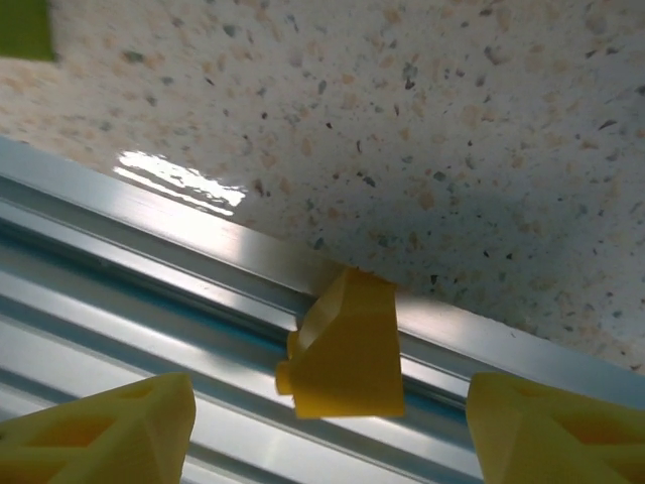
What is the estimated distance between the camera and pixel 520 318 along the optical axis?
0.333 feet

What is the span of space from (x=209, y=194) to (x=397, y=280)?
0.054 metres

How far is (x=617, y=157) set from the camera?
85 mm

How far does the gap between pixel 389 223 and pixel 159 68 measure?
0.066 m

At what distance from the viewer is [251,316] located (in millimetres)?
124

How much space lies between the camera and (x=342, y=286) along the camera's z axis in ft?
0.351

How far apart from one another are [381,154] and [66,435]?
85 millimetres

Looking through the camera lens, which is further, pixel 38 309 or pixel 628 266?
pixel 38 309

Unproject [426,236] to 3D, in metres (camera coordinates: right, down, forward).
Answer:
(0.025, -0.002, 0.097)

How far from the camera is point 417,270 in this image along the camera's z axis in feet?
0.331

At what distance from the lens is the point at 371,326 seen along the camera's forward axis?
0.095 metres

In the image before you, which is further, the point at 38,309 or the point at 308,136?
the point at 38,309

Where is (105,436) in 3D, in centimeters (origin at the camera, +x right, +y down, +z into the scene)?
(-3.5, 3.1, 6.3)

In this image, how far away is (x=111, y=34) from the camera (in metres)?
0.091

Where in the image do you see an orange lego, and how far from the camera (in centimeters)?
(348, 348), 9.7 centimeters

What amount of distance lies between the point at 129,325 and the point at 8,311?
0.043 m

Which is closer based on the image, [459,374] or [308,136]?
[308,136]

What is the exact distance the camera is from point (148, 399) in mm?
76

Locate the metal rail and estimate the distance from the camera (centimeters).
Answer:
(151,262), 12.1 centimeters
